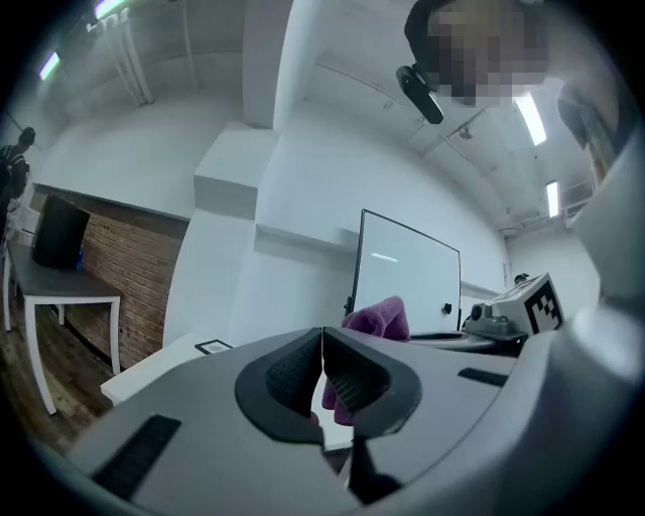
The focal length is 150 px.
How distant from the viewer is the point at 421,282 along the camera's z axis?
3.328ft

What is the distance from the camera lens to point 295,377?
0.073 m

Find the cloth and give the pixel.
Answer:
[379, 316]

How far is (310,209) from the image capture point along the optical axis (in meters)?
1.021

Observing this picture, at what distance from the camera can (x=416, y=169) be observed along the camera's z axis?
1567 mm

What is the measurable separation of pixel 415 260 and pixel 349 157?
3.498 feet

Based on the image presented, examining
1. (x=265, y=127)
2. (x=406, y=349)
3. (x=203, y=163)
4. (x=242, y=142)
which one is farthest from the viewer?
(x=265, y=127)

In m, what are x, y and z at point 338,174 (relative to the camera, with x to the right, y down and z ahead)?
(0.129, -0.672, 1.163)

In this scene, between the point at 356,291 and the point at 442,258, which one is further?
the point at 442,258

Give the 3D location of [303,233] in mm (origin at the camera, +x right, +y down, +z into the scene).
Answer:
(-120, -148, 969)

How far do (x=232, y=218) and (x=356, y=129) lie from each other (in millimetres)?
1602

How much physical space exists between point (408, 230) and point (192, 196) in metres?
1.592

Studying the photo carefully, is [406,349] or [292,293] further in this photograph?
[292,293]

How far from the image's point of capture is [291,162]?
1060mm

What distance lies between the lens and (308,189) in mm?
1051

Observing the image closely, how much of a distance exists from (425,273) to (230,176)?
4.822 feet

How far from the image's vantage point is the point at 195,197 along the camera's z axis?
0.733 m

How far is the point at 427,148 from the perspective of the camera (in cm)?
155.9
